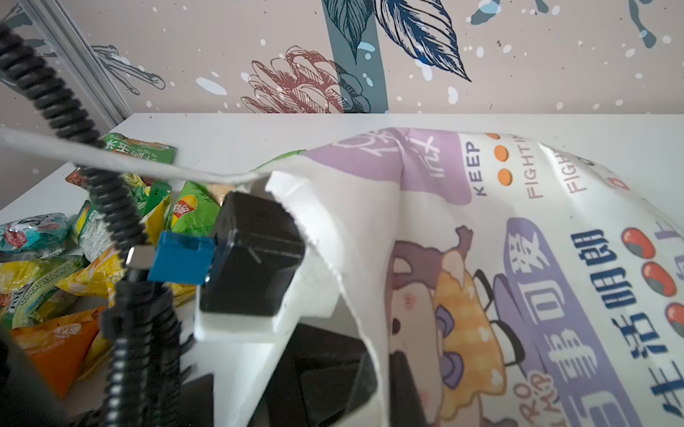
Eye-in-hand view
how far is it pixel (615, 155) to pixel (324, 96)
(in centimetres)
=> Best guess: 46.3 centimetres.
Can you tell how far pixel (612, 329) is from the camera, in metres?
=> About 0.136 metres.
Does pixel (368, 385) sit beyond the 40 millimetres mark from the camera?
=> Yep.
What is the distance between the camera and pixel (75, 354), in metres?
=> That's 0.356 metres.
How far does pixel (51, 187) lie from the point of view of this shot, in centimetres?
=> 64.5 centimetres or so.
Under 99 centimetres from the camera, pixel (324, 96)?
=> Yep.
